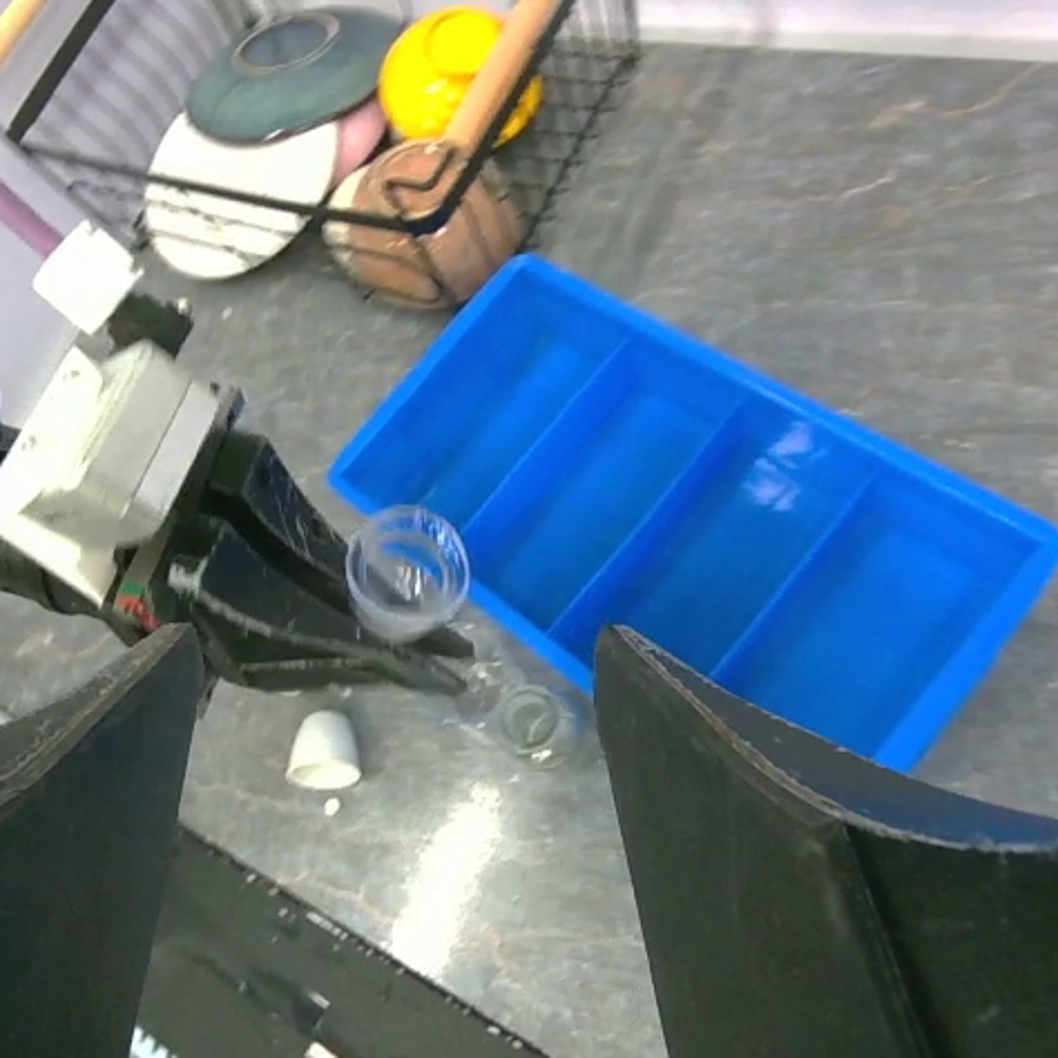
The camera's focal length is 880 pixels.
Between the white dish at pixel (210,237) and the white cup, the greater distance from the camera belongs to the white dish.
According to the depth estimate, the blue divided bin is 22.4 inches from the camera.
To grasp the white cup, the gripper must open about 1.6 inches.
